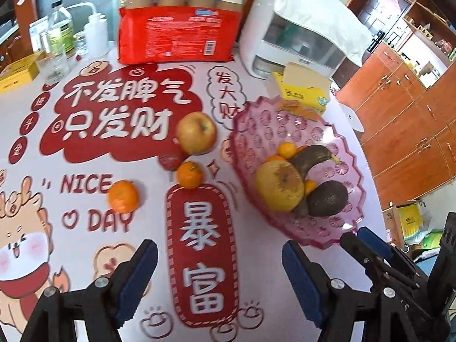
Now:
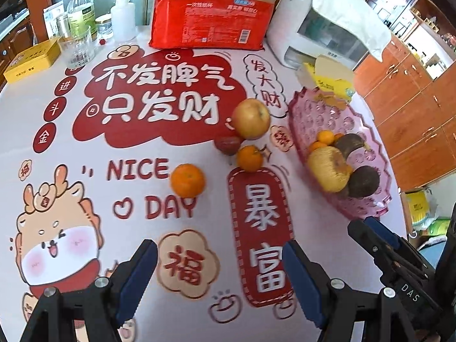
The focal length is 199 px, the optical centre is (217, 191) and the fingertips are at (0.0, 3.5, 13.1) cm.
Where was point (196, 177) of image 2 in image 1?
[129, 194]
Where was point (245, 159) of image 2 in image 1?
[183, 175]
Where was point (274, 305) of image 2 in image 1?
[210, 328]
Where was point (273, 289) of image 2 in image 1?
[209, 312]
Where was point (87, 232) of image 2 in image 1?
[41, 238]
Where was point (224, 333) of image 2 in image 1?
out of view
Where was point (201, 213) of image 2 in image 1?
[137, 229]
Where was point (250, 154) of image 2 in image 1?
[188, 170]
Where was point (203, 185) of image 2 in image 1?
[137, 201]
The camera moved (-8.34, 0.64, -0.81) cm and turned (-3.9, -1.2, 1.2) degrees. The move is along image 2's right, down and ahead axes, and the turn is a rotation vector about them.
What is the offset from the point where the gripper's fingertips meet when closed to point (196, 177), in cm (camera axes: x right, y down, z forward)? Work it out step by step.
Same point in image 1: (129, 194)
Lens distortion: too large to triangulate
Depth by eye ≈ 24.7 cm
Right of the camera = (x − centre x) × depth ÷ focal length = (196 − 217) × 24.7 ÷ 199 = -2.6 cm
Down from the camera = (y − centre y) × depth ÷ focal length = (177 − 191) × 24.7 ÷ 199 = -1.7 cm
From the fingertips = (right, down, depth) − fingertips = (-2.6, -1.7, 24.7) − (0.0, 3.5, 13.1) = (-2.6, -5.2, 11.6) cm
If I closed now, would that point be between the fingertips? no
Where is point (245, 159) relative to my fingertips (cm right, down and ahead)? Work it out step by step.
Same point in image 1: (183, 175)
Lens distortion: small
Without the rotation = (183, 175) rotated by (3.9, 1.2, -1.2) degrees = (187, 162)
Shift in x = 187 − 245 = -58 px
Pixels from centre = 187 − 217 = -30 px
Depth = (focal length × move right − pixels from centre × move ahead) ÷ shift = (199 × (-8.34) − (-30) × (-0.81)) ÷ (-58) = (-1659.66 − 24.3) ÷ (-58) = -1683.96 ÷ (-58) = 29.0 cm
Right of the camera ≈ 4.2 cm
Down from the camera ≈ -4.9 cm
From the fingertips = (right, down, depth) − fingertips = (4.2, -4.9, 29.0) − (0.0, 3.5, 13.1) = (4.2, -8.4, 15.9) cm
If I closed now, would that point be between the fingertips? no
